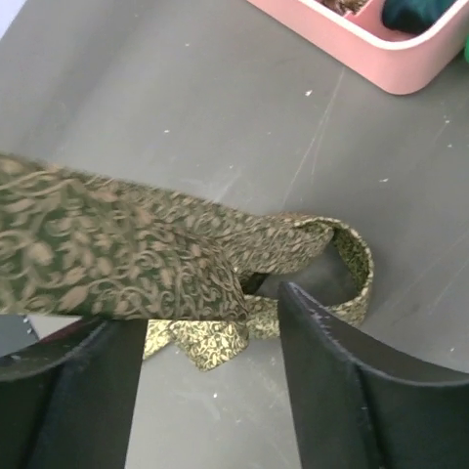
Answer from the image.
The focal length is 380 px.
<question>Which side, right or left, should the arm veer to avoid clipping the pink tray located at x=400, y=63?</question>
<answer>left</answer>
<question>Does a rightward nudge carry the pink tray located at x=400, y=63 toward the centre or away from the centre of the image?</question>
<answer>away from the centre</answer>
